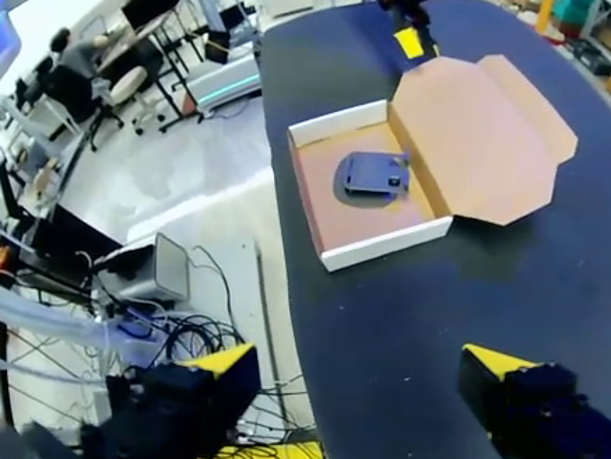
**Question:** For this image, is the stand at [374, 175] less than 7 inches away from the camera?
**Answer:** nope

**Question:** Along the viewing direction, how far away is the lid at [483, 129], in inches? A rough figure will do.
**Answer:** 12 inches

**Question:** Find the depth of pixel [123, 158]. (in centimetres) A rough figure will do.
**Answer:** 193 centimetres

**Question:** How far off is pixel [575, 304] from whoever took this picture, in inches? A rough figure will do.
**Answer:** 9 inches

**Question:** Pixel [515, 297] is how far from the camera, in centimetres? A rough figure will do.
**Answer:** 26 centimetres

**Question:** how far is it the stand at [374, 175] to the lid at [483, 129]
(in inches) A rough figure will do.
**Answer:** 6 inches

